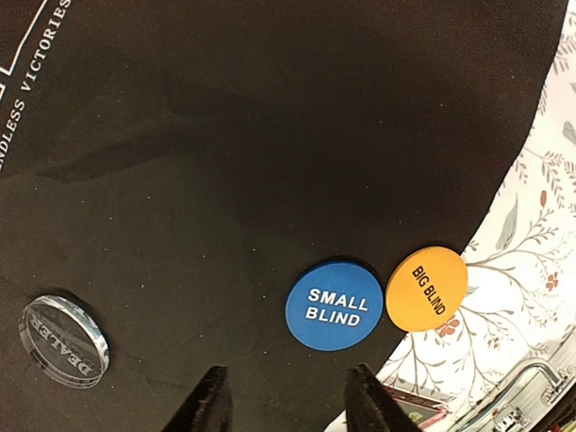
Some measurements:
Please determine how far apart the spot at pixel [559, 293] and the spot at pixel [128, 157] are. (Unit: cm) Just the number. 27.9
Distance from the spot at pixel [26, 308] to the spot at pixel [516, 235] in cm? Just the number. 28.6
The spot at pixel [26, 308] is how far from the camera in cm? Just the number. 13.8
